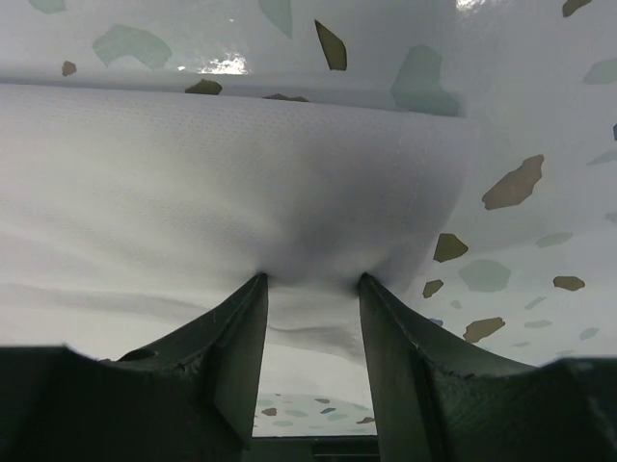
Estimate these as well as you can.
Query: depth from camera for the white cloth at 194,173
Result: 0.113 meters
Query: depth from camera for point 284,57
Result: 0.092 meters
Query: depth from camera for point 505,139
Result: 0.104 meters
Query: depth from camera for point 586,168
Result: 0.109 meters
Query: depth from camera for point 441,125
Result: 0.101 meters
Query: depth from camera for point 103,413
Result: 0.041 meters
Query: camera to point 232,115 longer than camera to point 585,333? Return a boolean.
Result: False
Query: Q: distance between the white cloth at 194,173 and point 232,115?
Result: 0.023 meters
